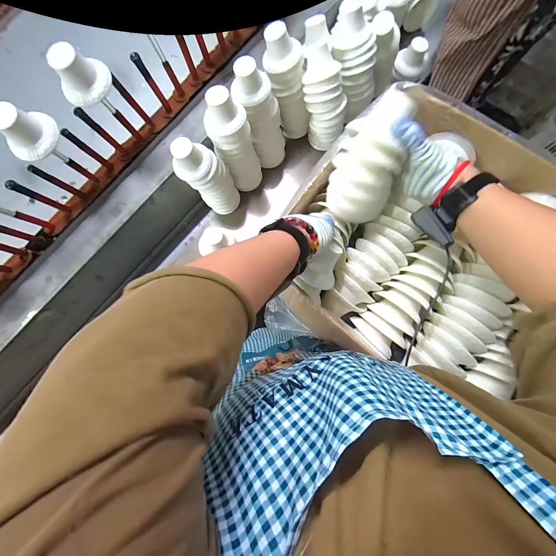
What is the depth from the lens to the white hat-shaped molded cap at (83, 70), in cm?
48.5
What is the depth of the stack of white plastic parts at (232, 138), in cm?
69.2
